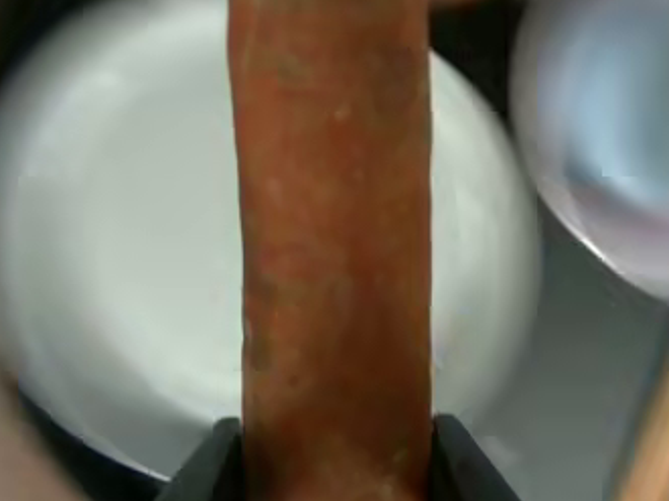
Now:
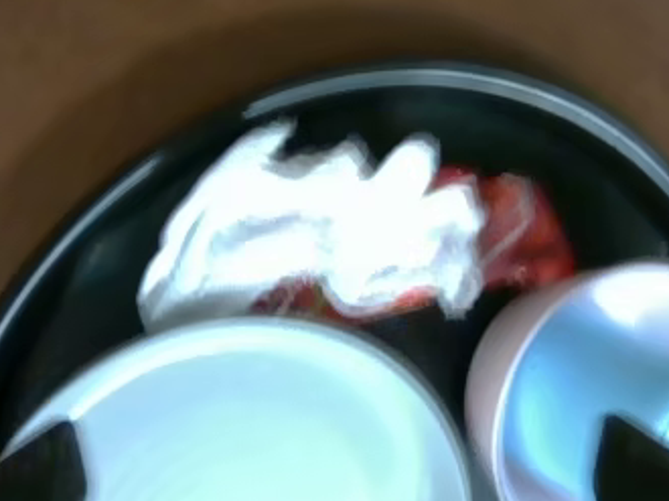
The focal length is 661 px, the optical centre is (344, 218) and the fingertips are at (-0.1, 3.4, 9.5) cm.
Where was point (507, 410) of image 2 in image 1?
[564, 120]
